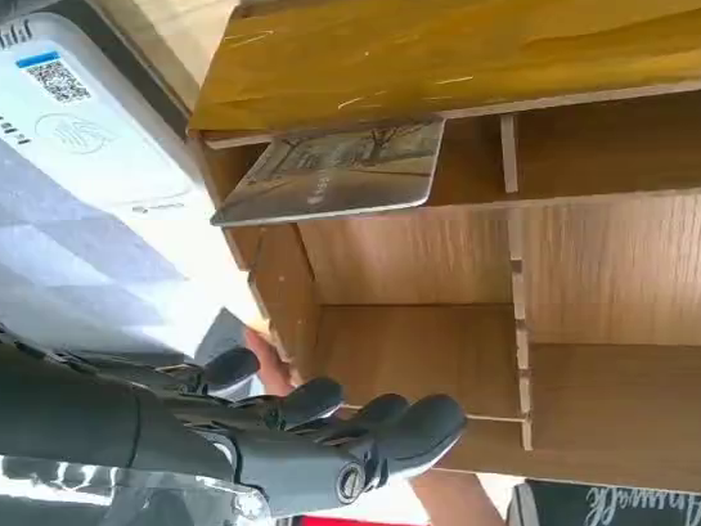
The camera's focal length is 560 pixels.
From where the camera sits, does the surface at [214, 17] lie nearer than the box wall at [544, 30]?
Nope.
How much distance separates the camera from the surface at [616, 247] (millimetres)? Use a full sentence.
In this image, the depth of the surface at [616, 247] is roughly 228 millimetres.
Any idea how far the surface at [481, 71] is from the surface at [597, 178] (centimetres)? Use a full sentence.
From the surface at [481, 71] to the surface at [597, 178] it is 4.5 centimetres.
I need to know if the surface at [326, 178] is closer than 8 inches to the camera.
Yep.
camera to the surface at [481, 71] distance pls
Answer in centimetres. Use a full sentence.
In camera coordinates, the surface at [481, 71] has a depth of 15.3 centimetres.
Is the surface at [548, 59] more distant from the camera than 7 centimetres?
Yep.
